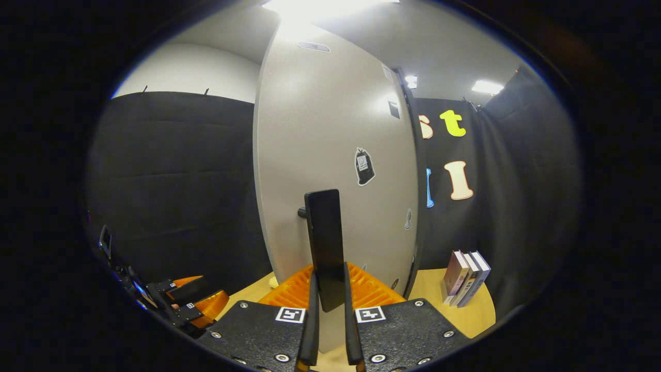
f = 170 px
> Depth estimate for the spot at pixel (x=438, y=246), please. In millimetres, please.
approx. 869 mm
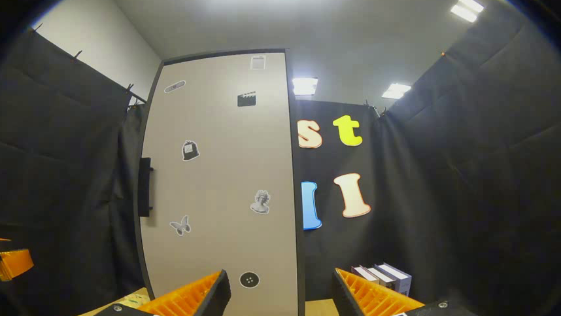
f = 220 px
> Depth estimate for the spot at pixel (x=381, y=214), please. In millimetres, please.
approx. 1096 mm
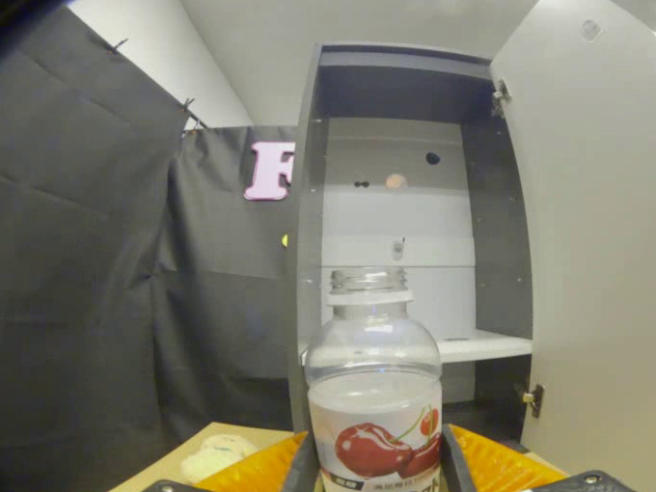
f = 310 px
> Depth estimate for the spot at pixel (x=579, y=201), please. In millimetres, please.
approx. 293 mm
